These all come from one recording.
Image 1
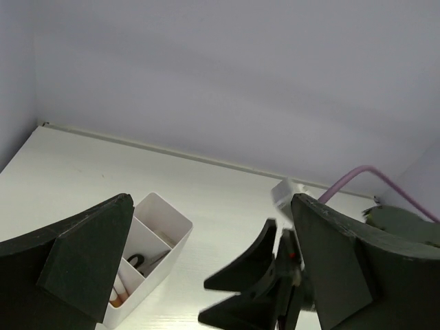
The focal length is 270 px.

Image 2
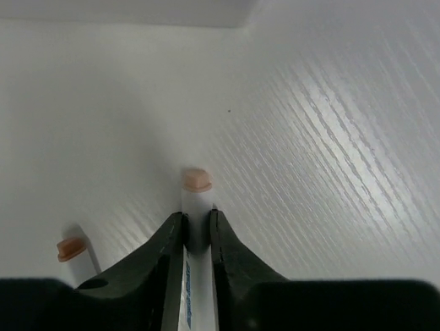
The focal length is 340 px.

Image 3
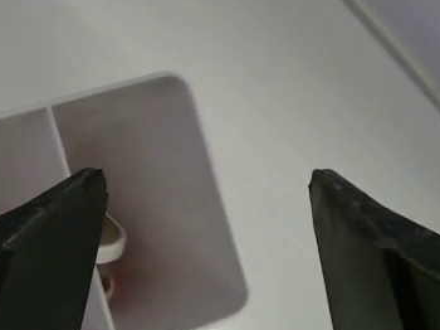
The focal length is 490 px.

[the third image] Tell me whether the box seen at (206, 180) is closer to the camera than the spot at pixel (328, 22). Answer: Yep
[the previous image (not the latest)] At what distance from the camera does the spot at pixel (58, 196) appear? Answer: 15 cm
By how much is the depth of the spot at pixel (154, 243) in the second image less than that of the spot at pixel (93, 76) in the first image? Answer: 55 cm
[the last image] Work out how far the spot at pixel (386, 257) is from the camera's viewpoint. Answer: 8 cm
